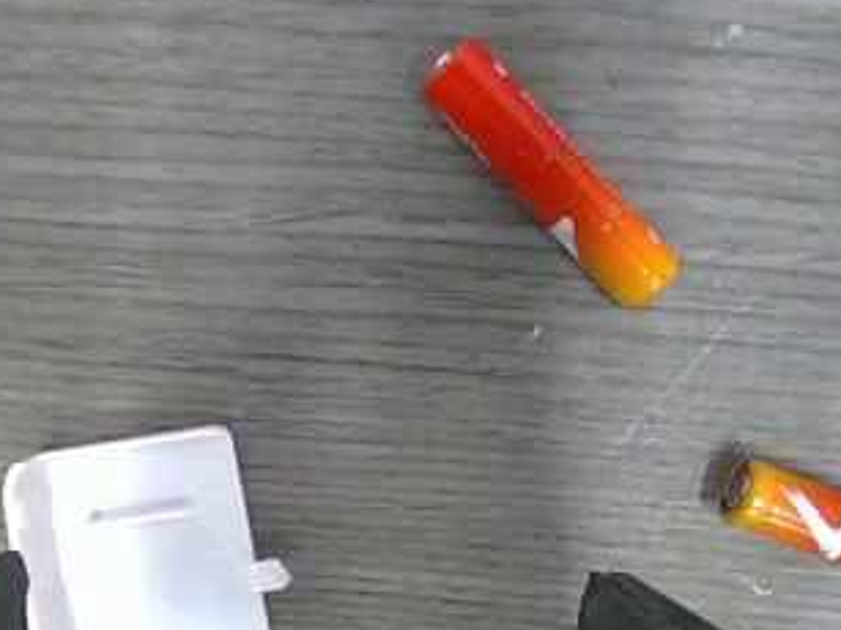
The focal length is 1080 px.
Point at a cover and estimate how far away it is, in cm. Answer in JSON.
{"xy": [146, 587], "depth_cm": 16.9}
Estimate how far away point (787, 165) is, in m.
0.151
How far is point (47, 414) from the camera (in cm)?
16.6
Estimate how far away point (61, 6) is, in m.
0.152
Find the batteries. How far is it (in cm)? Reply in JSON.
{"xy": [549, 171], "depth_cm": 14.4}
